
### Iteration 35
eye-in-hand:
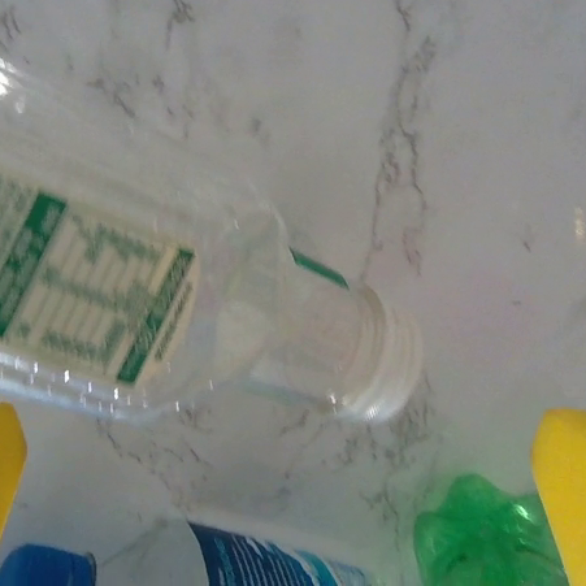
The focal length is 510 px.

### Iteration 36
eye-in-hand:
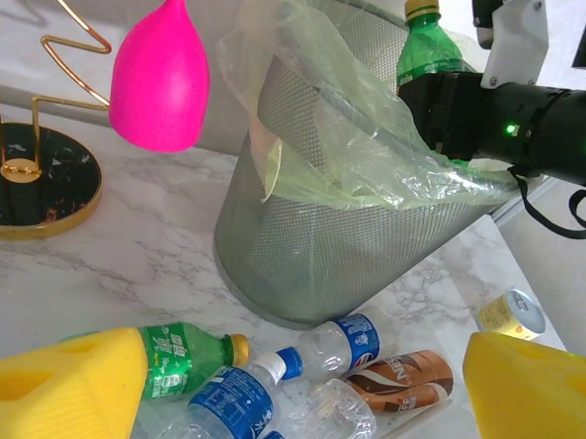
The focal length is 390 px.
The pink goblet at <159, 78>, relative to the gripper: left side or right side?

Left.

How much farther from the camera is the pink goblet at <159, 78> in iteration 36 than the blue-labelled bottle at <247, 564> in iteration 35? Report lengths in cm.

12.4 centimeters.

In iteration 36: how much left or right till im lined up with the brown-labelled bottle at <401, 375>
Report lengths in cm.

10.3 centimeters to the right.

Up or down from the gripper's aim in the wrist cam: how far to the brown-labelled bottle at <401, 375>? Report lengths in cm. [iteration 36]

26.7 centimeters down.

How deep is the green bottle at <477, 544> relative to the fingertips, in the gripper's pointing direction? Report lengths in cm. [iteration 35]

Roughly 5.4 centimeters.

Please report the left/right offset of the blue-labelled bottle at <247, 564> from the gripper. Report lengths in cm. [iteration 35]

1.0 centimeters to the left.

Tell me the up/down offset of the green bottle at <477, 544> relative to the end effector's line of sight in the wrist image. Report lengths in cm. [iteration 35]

12.0 centimeters down.

